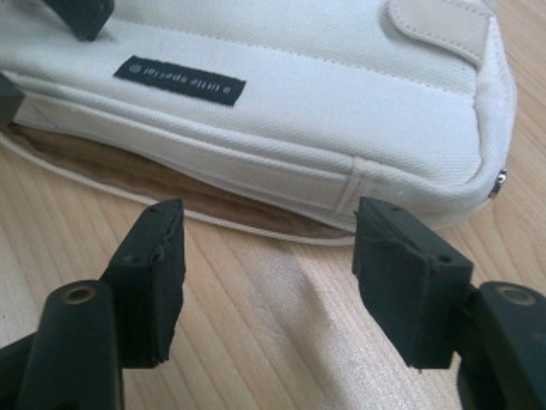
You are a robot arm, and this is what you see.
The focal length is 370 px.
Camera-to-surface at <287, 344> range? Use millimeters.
It's about 133 millimeters away.

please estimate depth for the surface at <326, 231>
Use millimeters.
147 millimeters, roughly.

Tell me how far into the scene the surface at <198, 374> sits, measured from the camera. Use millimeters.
I'd say 127 millimeters.

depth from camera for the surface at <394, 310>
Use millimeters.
It's 82 millimeters away.

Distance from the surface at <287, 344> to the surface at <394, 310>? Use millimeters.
Looks like 62 millimeters.

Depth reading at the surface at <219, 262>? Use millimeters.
Estimated at 143 millimeters.

